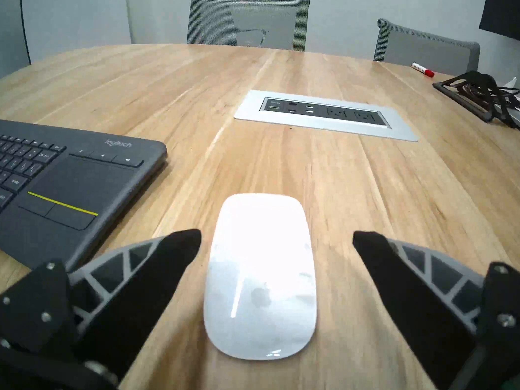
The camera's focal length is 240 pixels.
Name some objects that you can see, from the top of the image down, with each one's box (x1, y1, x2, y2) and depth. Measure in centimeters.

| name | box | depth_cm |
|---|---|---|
| gray mesh chair | [373, 18, 480, 76] | 85.2 |
| white computer mouse | [204, 194, 317, 360] | 12.0 |

